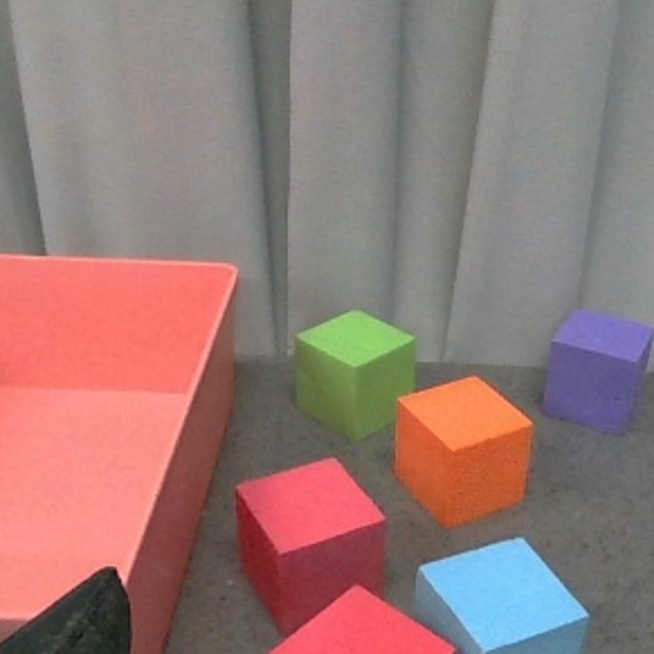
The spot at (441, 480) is 32 mm above the work surface.
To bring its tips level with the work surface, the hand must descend 275 mm.
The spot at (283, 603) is 24 mm above the work surface.
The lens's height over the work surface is 346 mm.
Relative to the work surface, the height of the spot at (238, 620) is 0 mm.
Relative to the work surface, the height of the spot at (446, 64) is 222 mm.
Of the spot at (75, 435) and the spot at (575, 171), the spot at (75, 435) is lower.
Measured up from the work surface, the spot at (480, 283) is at 73 mm.
